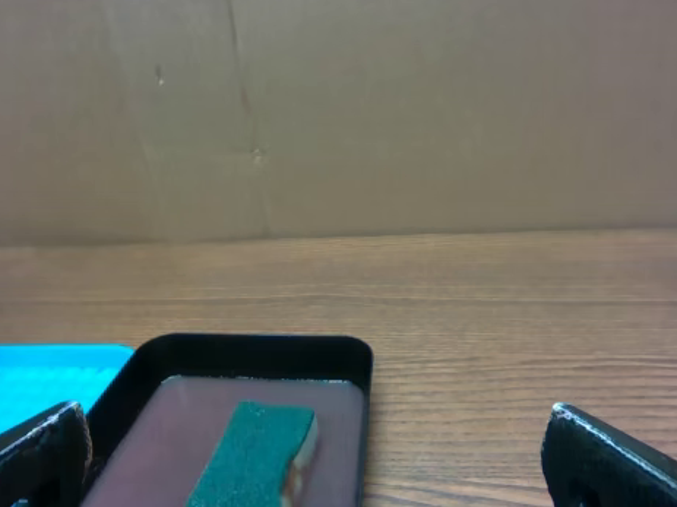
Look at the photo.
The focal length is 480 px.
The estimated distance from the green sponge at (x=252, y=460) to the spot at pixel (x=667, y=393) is 29cm.
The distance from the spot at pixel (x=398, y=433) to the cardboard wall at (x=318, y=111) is 39cm.
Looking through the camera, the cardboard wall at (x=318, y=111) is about 57cm away.
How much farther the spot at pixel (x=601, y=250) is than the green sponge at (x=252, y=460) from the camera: 27cm.
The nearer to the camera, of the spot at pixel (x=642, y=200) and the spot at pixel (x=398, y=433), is the spot at pixel (x=398, y=433).
